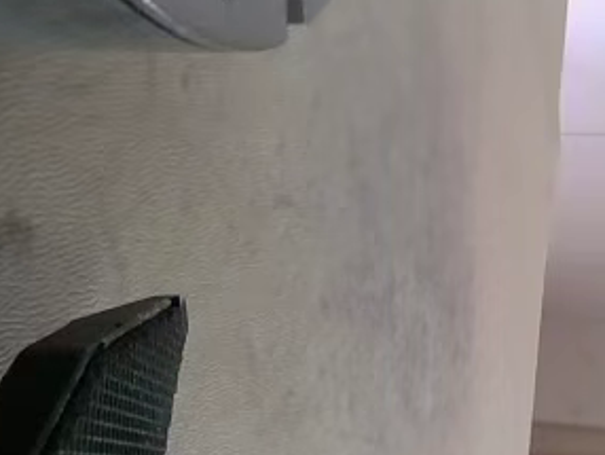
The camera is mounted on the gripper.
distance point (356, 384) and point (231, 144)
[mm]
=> They're about 99 mm apart.
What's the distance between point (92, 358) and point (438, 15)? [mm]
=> Close to 253 mm.
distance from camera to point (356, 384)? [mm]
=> Estimated at 230 mm.
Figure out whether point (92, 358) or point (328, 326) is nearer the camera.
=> Point (92, 358), it seems.
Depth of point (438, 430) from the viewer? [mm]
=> Close to 331 mm.
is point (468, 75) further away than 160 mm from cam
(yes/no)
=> Yes.
